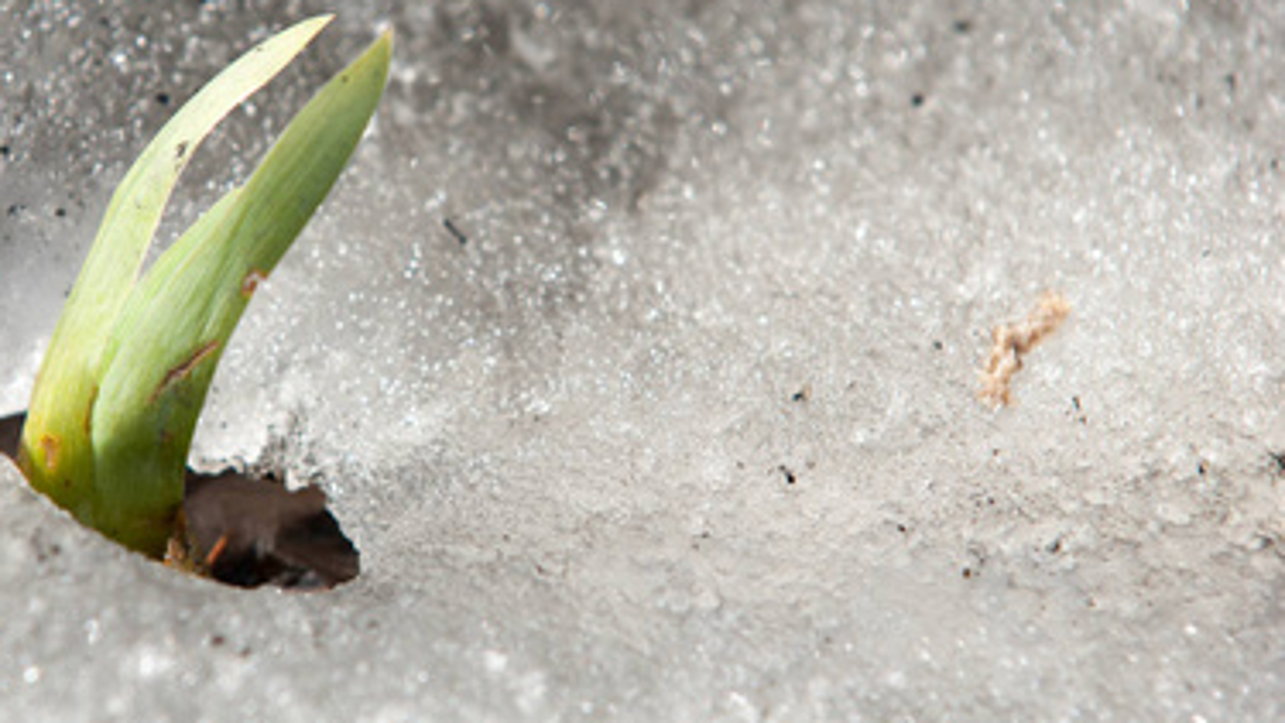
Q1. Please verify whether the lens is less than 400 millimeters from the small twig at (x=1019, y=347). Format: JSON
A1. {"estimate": true}

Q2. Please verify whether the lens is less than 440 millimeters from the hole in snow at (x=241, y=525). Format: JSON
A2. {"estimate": true}

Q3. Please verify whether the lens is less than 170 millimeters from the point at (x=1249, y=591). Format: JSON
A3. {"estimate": false}

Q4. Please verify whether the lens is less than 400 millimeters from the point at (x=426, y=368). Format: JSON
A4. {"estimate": true}

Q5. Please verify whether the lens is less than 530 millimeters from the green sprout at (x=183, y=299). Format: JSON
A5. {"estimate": true}

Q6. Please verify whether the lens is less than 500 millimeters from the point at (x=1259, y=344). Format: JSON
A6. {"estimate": true}

